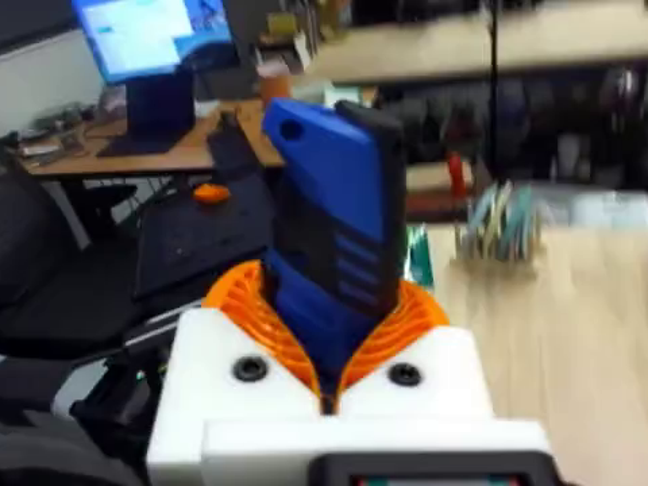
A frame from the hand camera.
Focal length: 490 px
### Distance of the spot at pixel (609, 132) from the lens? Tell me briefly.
Around 2.28 m.

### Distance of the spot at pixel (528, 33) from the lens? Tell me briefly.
Around 2.18 m.

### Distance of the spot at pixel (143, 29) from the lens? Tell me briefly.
Around 2.00 m.

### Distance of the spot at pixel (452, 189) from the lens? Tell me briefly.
Around 1.16 m.

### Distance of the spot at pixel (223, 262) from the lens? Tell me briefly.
Around 0.87 m.

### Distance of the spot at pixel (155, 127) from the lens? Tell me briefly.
Around 2.04 m.

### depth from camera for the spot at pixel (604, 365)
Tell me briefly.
It's roughly 0.57 m from the lens.

